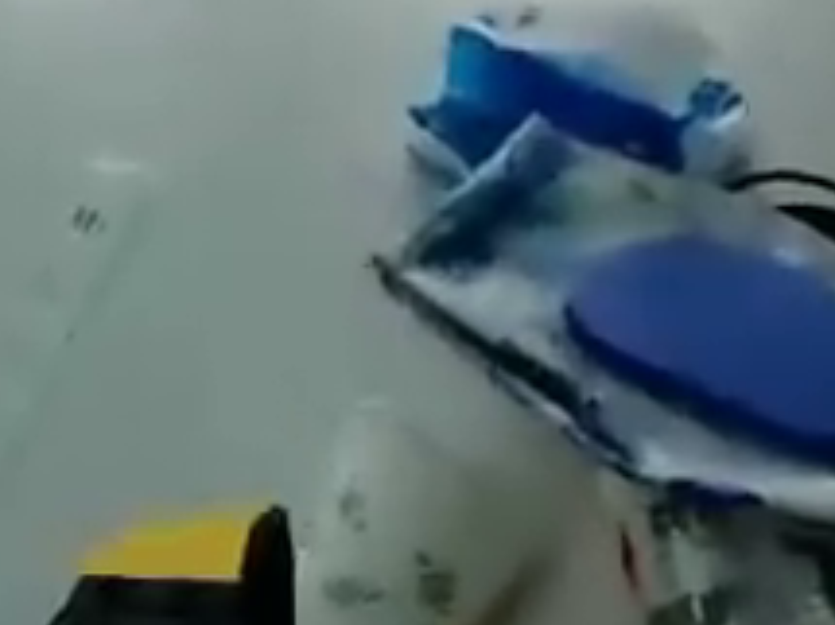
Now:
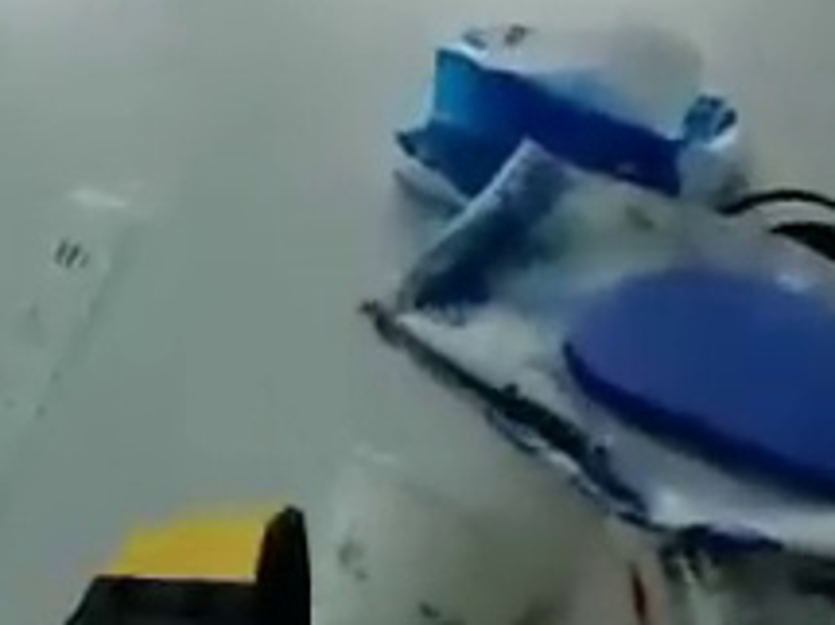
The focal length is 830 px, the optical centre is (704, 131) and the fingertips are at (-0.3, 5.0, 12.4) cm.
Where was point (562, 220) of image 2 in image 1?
[566, 190]
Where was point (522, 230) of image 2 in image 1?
[526, 197]
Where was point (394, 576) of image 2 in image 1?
[391, 525]
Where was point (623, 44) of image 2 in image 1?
[629, 26]
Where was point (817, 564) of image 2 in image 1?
[800, 524]
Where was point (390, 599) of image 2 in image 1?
[386, 547]
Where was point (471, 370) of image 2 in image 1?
[471, 325]
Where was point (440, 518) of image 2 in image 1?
[438, 469]
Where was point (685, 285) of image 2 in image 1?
[685, 254]
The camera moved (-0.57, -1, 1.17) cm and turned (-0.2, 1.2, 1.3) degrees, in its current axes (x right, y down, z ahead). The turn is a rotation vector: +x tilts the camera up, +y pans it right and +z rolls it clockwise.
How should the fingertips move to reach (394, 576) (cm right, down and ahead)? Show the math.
In image 1: (391, 525)
Lens distortion: too large to triangulate
Depth ≈ 20.5 cm
Right of the camera ≈ -9.1 cm
Down from the camera ≈ 13.0 cm
From the fingertips = (right, down, depth) - fingertips = (-9.1, 13.0, 20.5) - (-0.3, 5.0, 12.4) = (-8.8, 8.0, 8.1) cm
Between the fingers? no
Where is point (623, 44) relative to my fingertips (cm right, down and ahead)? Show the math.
In image 1: (629, 26)
Lens distortion: too large to triangulate
Depth ≈ 36.2 cm
Right of the camera = (x - centre x) · depth / focal length = (623 - 704) · 36.2 / 830 = -3.5 cm
Down from the camera = (y - centre y) · depth / focal length = (44 - 131) · 36.2 / 830 = -3.8 cm
From the fingertips = (right, down, depth) - fingertips = (-3.5, -3.8, 36.2) - (-0.3, 5.0, 12.4) = (-3.2, -8.8, 23.8) cm
Between the fingers? no
